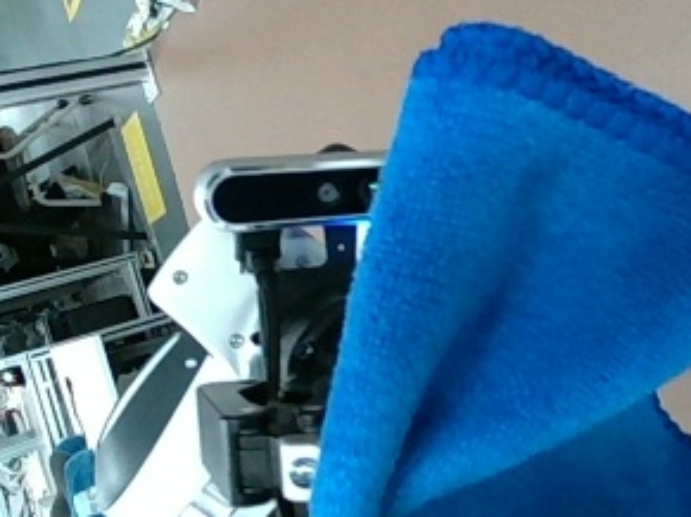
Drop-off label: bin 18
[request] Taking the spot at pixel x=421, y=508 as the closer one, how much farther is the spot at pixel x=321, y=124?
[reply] 71.5 cm.
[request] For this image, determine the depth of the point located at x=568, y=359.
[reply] 17.4 cm.
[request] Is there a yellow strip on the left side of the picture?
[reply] Yes, there is.
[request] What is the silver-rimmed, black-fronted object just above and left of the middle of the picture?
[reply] It is a camera mounted on a robot arm.
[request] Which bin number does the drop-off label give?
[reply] Bin 18.
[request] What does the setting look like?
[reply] It looks like a robotics lab or workshop with metal frames and equipment.
